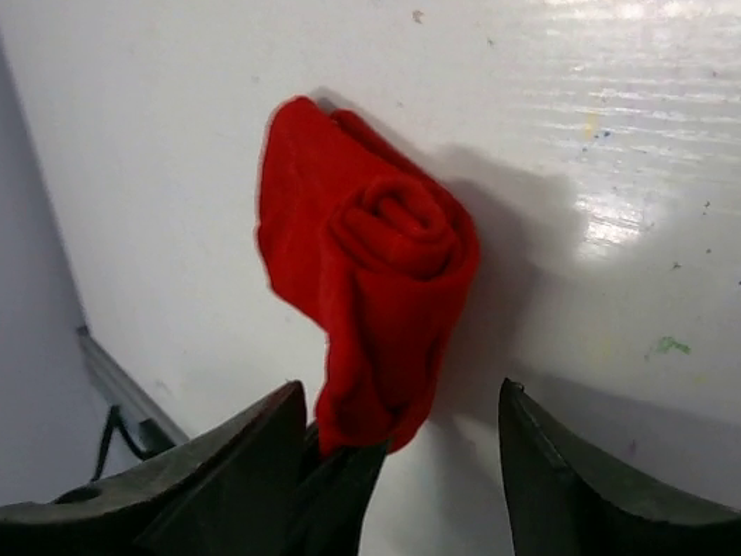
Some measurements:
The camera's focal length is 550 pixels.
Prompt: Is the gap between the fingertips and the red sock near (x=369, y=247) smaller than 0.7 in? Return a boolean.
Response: false

